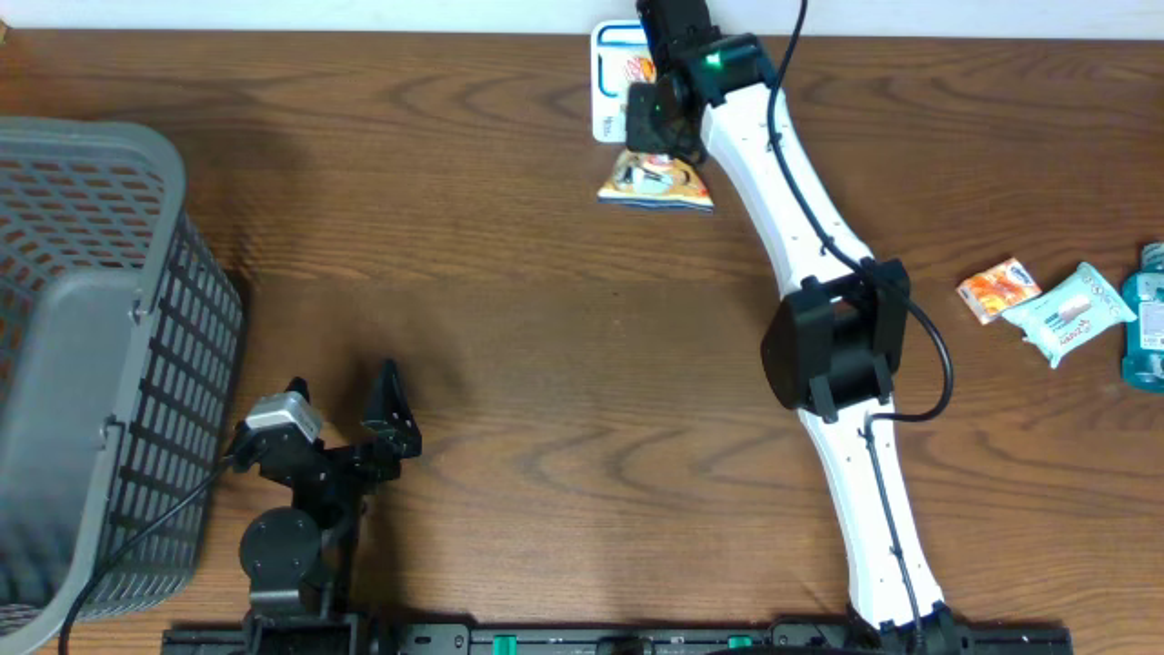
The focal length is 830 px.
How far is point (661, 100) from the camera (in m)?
0.815
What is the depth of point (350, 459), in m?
0.676
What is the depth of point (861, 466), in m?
0.662
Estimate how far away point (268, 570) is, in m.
0.578
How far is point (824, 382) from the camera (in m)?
0.644
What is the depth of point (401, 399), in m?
0.734
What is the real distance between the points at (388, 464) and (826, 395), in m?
0.365
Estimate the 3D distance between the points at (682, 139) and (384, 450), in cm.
41.1
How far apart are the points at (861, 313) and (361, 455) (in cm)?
41.9
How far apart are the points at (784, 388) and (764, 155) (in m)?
0.186
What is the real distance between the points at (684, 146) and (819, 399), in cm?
33.5
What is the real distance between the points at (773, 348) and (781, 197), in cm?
12.1
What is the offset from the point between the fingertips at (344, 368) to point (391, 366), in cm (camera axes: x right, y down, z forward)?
4.8, -0.3, -2.0
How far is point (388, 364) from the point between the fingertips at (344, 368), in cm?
5.2
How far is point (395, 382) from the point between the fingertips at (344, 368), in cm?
5.5
